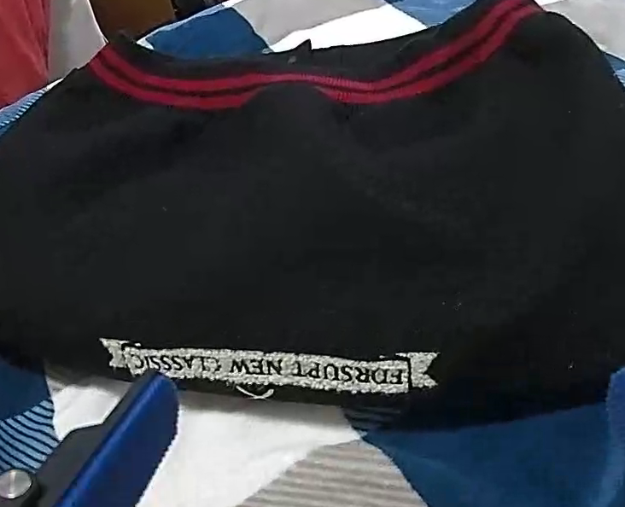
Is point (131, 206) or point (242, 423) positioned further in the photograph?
point (131, 206)

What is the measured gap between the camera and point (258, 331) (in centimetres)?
27.0

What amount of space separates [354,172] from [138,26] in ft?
5.907

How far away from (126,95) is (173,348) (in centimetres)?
28.2

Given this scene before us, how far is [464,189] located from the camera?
0.968 ft

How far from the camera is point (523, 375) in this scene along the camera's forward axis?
251mm

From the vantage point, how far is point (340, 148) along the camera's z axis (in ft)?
1.049

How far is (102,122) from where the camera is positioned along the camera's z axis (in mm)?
428

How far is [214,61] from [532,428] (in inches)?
15.90

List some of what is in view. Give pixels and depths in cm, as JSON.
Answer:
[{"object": "white lettered banner", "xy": [267, 372], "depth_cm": 26.9}]

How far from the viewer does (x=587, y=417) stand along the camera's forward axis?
0.253 meters

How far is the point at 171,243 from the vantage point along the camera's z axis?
1.017 feet

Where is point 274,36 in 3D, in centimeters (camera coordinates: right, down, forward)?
(-5.2, -26.1, 59.8)

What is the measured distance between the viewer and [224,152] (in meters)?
0.374

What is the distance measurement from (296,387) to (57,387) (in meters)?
0.178

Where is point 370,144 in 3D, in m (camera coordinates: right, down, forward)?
(0.038, -0.073, 0.345)

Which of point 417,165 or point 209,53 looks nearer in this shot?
point 417,165

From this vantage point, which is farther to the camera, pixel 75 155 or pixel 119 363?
pixel 75 155
